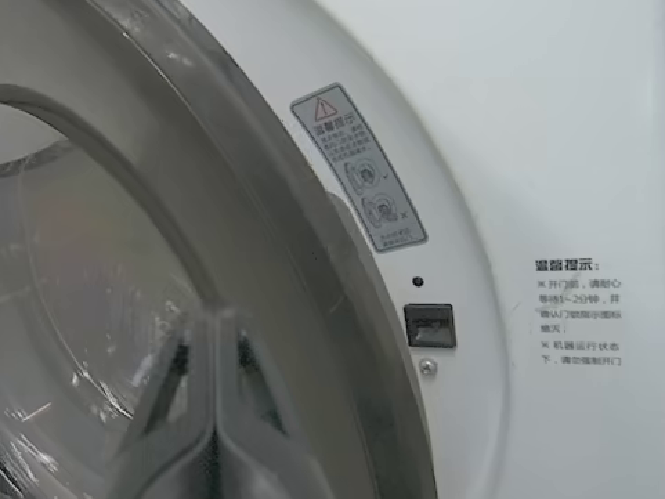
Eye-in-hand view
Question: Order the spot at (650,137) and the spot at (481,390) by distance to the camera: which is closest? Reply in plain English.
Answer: Looking at the spot at (650,137) and the spot at (481,390), what sits nearer the lens is the spot at (650,137).

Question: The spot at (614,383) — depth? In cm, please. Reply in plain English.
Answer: From the lens, the spot at (614,383) is about 30.9 centimetres away.

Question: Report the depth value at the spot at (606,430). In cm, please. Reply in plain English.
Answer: The spot at (606,430) appears at a camera distance of 31.8 centimetres.

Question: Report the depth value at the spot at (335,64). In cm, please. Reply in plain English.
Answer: The range from the camera to the spot at (335,64) is 30.8 centimetres.

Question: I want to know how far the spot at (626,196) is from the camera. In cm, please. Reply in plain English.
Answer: Seen from the camera, the spot at (626,196) lies at a depth of 28.1 centimetres.

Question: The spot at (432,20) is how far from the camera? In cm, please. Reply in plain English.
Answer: From the lens, the spot at (432,20) is about 28.1 centimetres away.

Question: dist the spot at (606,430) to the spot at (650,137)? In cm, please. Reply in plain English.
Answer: A string stretched from the spot at (606,430) to the spot at (650,137) would measure 12.6 centimetres.

